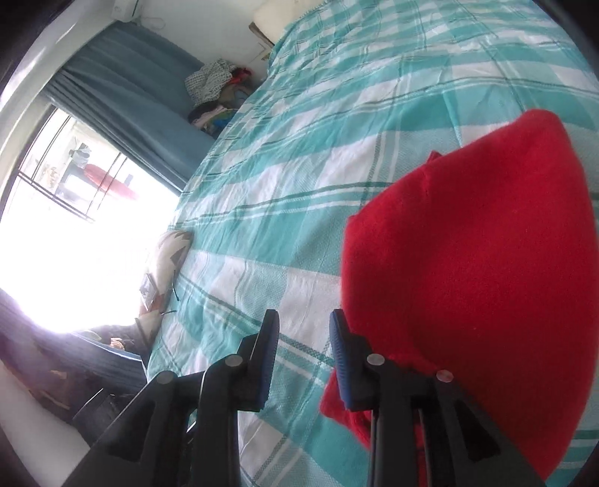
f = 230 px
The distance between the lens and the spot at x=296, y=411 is 0.6 ft.
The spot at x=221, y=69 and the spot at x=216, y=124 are 1.8 ft apart.
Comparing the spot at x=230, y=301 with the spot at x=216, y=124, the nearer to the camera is the spot at x=230, y=301.
